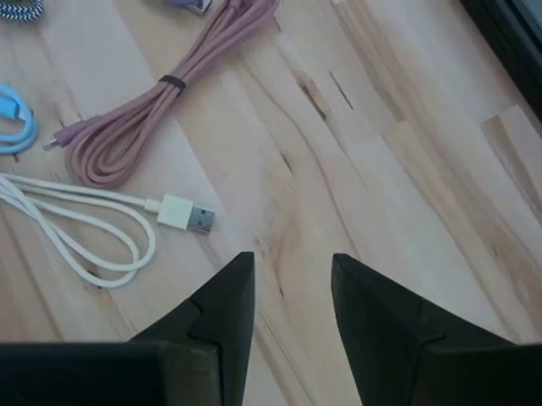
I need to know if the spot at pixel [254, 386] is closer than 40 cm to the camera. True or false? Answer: True
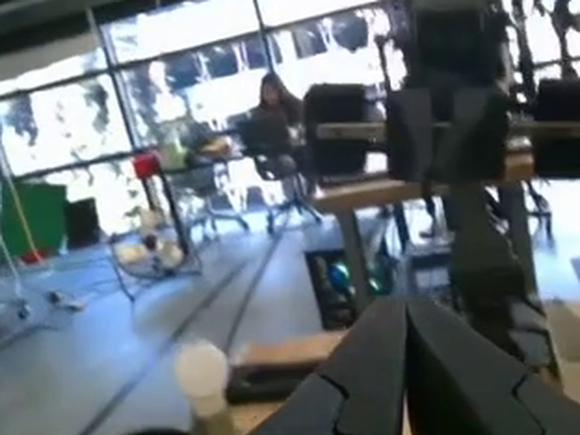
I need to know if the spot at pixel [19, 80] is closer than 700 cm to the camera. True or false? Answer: True
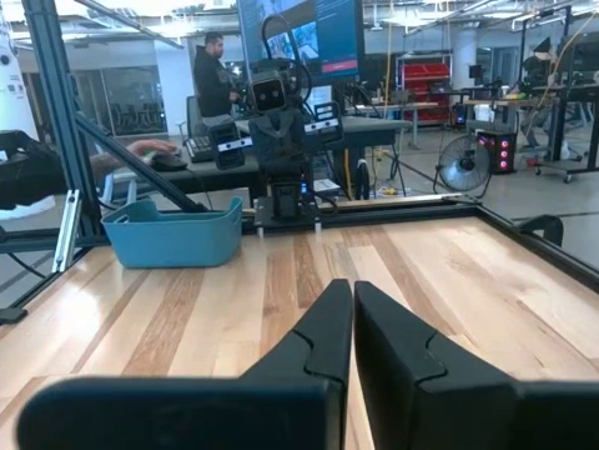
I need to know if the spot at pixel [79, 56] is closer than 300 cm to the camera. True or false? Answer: False
